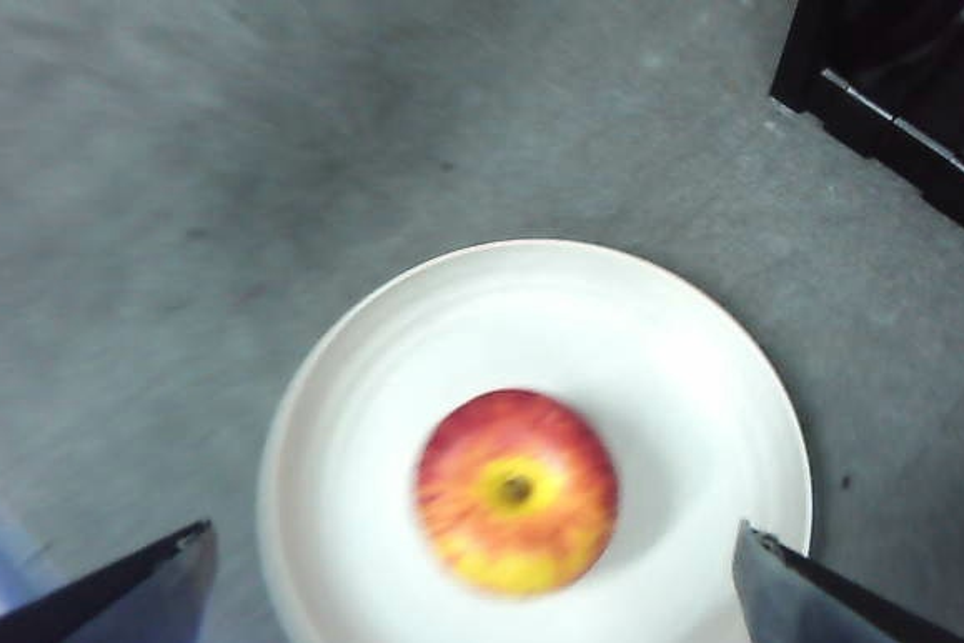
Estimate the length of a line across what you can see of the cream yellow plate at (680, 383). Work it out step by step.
True span ~ 20.3 cm
Opposite edges: (260, 477), (810, 534)
Span in the image = sqrt((810 - 260)**2 + (534 - 477)**2) = 553 px
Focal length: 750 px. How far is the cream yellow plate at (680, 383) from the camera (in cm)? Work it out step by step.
Depth = focal length * true span / span in the image = 750 * 20.3 / 553 = 27.5 cm
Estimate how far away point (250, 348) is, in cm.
32.9
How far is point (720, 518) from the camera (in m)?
0.277
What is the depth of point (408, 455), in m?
0.305
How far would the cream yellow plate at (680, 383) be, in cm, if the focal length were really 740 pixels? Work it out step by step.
Depth = focal length * true span / span in the image = 740 * 20.3 / 553 = 27.2 cm
